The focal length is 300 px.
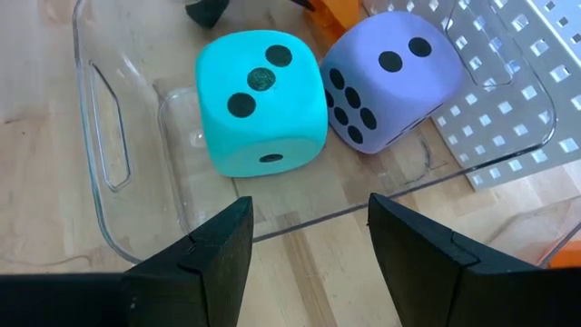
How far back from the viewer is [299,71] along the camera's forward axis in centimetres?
19.2

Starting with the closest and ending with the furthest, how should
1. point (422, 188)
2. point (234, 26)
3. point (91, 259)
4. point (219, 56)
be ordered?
point (219, 56) < point (91, 259) < point (422, 188) < point (234, 26)

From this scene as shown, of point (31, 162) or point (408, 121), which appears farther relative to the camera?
point (31, 162)

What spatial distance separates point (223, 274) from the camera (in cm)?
7.2

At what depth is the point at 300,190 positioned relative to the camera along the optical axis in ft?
0.826

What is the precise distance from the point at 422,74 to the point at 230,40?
0.131 meters

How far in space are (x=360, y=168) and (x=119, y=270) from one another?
208 millimetres

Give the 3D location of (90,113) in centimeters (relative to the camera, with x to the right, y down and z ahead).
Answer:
(-17.2, -4.1, 25.3)

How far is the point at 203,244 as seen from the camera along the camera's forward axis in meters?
0.069

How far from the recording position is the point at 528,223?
0.264 m

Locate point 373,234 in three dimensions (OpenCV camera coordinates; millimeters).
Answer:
(29, 25, 101)

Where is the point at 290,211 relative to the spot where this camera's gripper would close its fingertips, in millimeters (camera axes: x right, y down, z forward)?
(-9, 22, 136)

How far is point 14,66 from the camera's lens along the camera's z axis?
0.853 feet

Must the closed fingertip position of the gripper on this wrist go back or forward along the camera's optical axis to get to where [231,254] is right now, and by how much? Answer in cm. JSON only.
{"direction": "back", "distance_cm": 3.2}

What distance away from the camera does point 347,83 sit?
21.0 cm

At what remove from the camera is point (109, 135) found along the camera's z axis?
0.818 ft

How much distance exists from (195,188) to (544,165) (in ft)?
0.839

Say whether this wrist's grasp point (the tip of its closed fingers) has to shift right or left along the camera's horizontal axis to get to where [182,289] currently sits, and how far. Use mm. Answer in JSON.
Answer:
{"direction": "left", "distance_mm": 29}

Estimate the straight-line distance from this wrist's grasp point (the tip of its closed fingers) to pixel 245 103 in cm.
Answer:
9.6

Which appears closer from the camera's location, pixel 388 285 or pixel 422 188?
pixel 388 285

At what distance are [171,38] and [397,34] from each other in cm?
20.9

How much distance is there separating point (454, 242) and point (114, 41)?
32.3 cm

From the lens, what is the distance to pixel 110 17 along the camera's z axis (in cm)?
28.8

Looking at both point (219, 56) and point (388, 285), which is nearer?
point (388, 285)

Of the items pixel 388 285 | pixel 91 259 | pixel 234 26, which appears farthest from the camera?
pixel 234 26

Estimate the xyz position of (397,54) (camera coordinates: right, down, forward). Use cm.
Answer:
(7.4, -7.4, 20.4)

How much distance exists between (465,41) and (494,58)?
28mm
